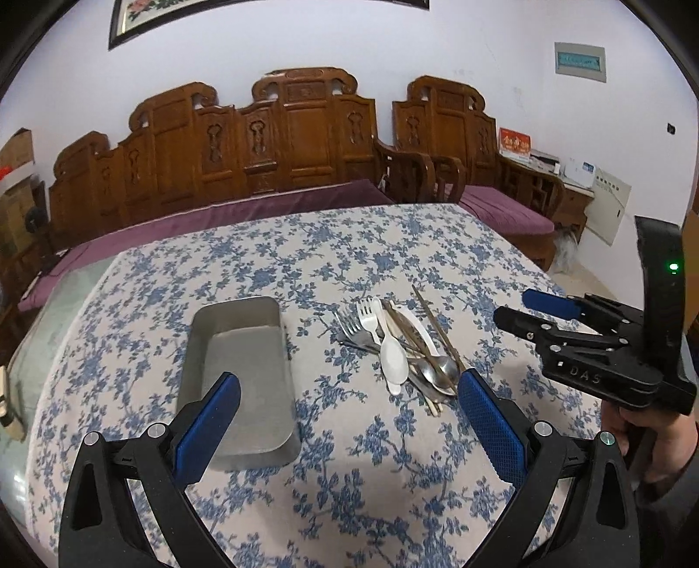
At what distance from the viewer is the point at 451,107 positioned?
1.167m

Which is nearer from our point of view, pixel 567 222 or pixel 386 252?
pixel 386 252

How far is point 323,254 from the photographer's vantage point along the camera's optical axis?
52.8 centimetres

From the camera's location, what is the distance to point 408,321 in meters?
0.383

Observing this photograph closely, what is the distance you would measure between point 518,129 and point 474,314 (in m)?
1.757

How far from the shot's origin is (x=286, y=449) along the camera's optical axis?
0.206 metres

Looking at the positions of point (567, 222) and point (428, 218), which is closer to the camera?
point (428, 218)

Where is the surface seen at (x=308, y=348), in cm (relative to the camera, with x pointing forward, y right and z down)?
(34.7, -5.3, 6.8)

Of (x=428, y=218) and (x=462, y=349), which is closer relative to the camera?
(x=462, y=349)

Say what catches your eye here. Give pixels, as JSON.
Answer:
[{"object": "empty grey metal tray", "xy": [242, 374]}]

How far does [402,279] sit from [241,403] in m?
0.326

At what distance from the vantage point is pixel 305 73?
3.156 ft

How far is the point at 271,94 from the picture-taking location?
100.2 cm

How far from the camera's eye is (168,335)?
1.158ft

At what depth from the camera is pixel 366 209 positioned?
2.348ft

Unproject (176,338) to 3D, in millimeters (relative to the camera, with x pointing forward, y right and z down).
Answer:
(349, -265, 64)

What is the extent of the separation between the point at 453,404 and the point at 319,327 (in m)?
0.208

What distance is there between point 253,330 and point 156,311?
21.6 centimetres
